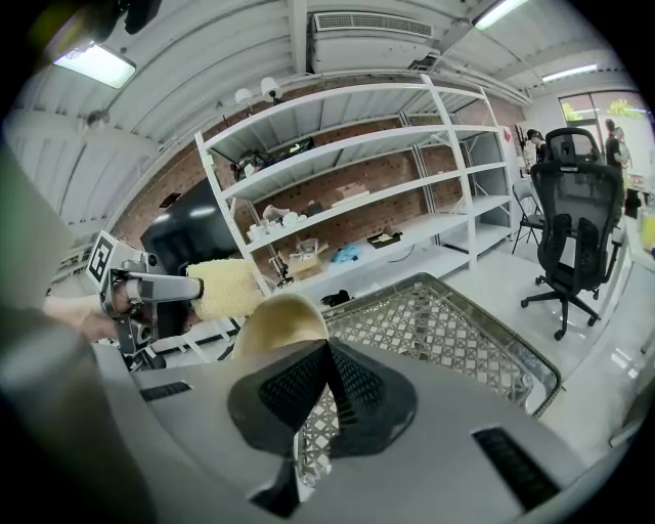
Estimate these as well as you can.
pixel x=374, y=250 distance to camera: 47 in
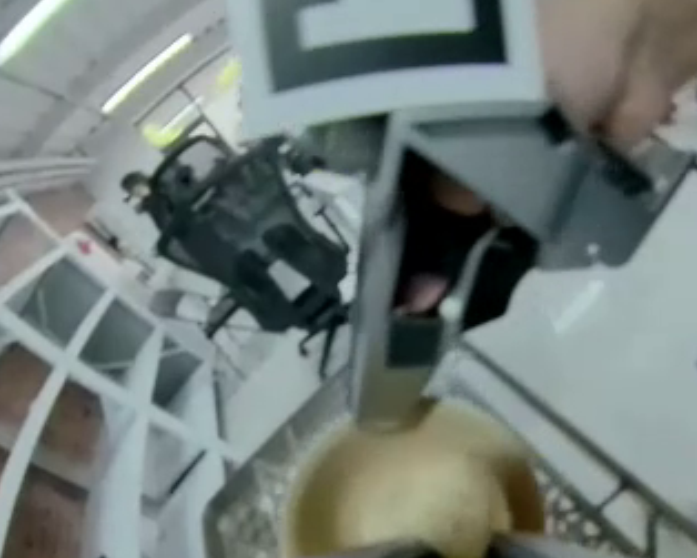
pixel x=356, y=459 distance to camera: 6 in
